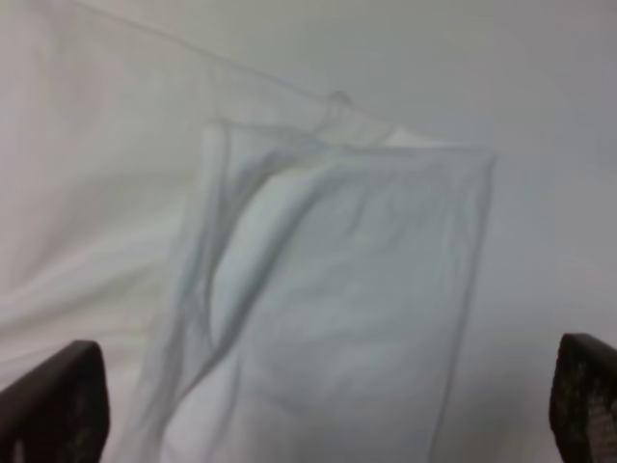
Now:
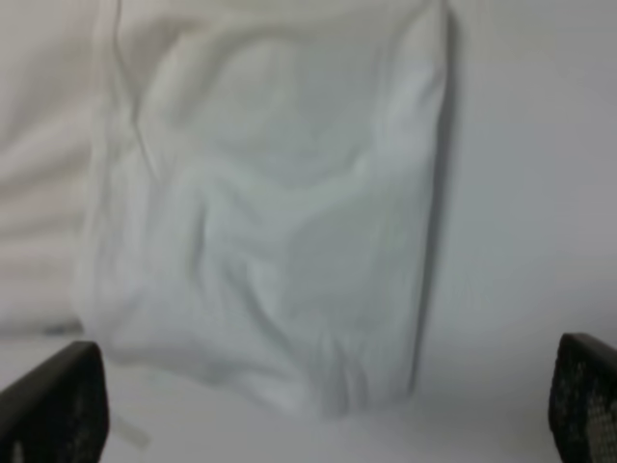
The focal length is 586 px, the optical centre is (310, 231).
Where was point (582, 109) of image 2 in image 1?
[579, 267]
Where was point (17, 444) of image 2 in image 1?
on the gripper
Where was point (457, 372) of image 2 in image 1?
out of view
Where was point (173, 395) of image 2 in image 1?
out of view
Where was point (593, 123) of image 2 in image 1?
[587, 280]
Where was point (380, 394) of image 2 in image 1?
out of view
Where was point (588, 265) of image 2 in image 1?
hidden
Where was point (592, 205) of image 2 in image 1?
hidden
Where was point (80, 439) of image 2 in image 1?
on the gripper
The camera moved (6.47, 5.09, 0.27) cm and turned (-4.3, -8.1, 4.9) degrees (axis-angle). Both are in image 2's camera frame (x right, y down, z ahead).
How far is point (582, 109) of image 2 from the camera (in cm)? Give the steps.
Same point in image 1: (579, 267)
Lens distortion: small
Corrected for the turn = (579, 267) rotated by (4.3, 8.1, -4.9) degrees = (687, 195)
Parallax in x = 687 - 582 = 105 px
Pixels from centre = 687 - 310 = 377 px
Depth = (focal length · move right - pixels from centre · move ahead) / parallax = (586 · 6.47 - 377 · 0.27) / 105 = (3791.42 - 101.79) / 105 = 3689.63 / 105 = 35.1 cm
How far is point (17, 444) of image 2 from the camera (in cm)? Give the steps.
Same point in image 1: it moves with the camera, so can't triangulate
Estimated depth ≈ 9.3 cm
